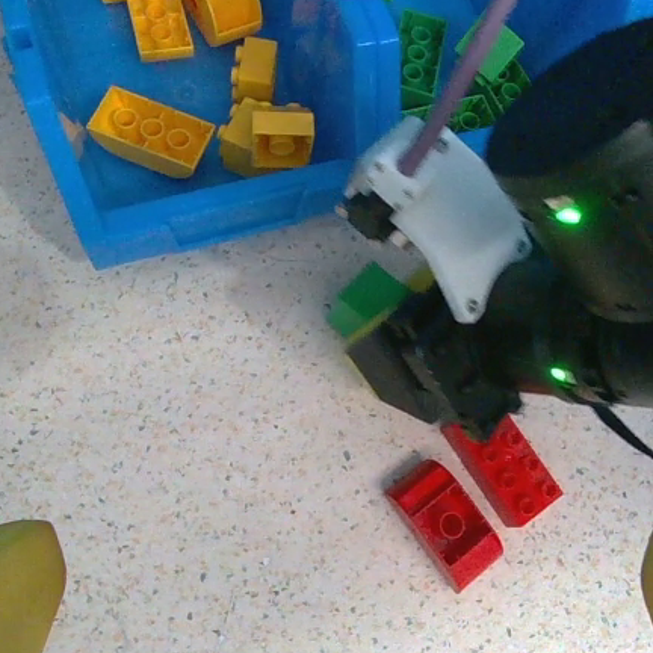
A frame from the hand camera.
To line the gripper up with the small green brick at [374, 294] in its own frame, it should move 12 mm to the right and 49 mm down.
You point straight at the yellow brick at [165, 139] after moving 107 mm to the left and 22 mm up.
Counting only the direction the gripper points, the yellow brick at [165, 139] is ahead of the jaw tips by 280 mm.
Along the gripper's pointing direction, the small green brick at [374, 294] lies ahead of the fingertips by 225 mm.
